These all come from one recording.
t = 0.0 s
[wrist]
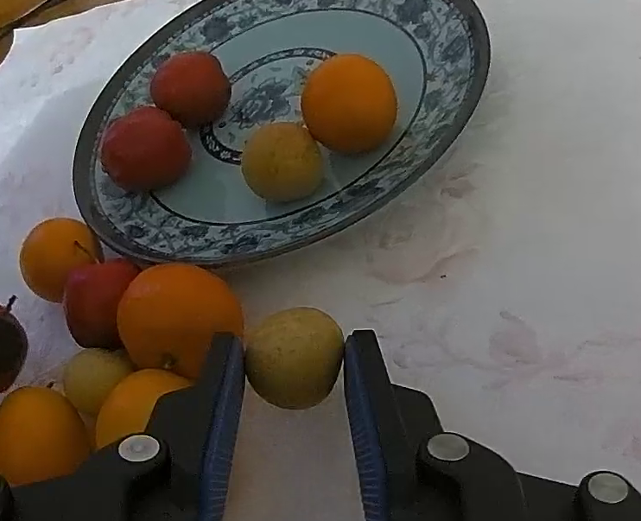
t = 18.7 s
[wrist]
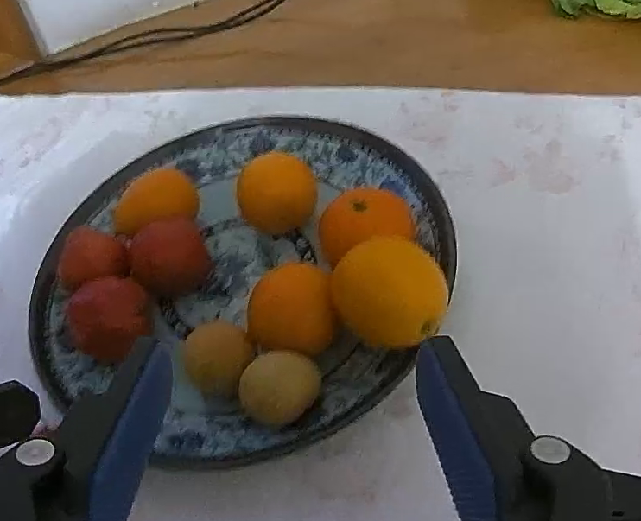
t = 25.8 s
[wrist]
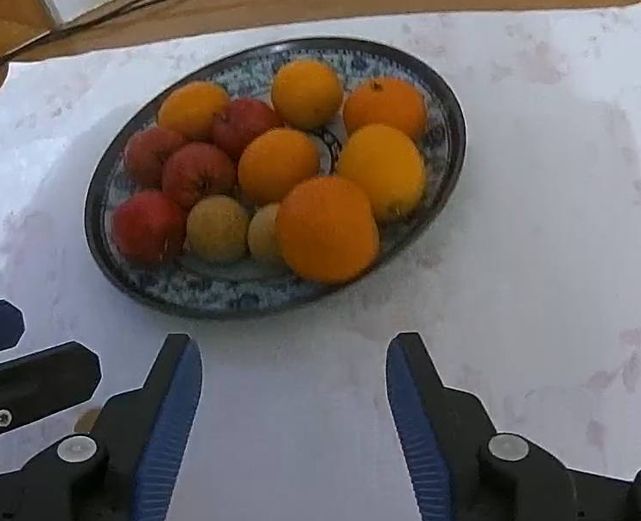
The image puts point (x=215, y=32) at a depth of 0.373 m.
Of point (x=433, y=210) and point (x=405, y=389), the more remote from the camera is point (x=433, y=210).
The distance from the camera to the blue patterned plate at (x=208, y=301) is 0.195 m.
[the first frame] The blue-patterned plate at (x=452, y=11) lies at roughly 0.186 m from the camera.
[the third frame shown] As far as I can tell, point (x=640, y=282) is 0.168 m from the camera.
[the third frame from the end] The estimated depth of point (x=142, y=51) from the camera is 0.239 m.
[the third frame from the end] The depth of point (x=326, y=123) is 0.161 m.
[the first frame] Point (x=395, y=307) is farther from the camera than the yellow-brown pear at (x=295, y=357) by 0.032 m.
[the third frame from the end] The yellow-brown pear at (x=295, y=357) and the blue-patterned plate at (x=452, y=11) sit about 0.147 m from each other.
